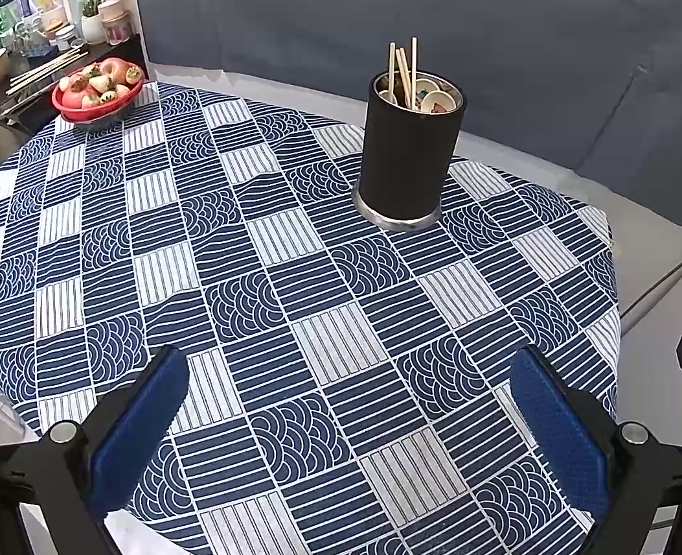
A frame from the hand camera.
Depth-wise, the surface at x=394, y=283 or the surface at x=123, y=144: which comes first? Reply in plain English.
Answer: That would be the surface at x=394, y=283.
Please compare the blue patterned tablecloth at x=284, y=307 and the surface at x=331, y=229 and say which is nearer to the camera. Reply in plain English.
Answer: The blue patterned tablecloth at x=284, y=307 sits closer.
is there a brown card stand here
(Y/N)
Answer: N
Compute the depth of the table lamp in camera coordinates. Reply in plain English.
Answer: There isn't a table lamp in this view.
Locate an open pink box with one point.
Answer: I can't answer that: there isn't an open pink box in the photo.
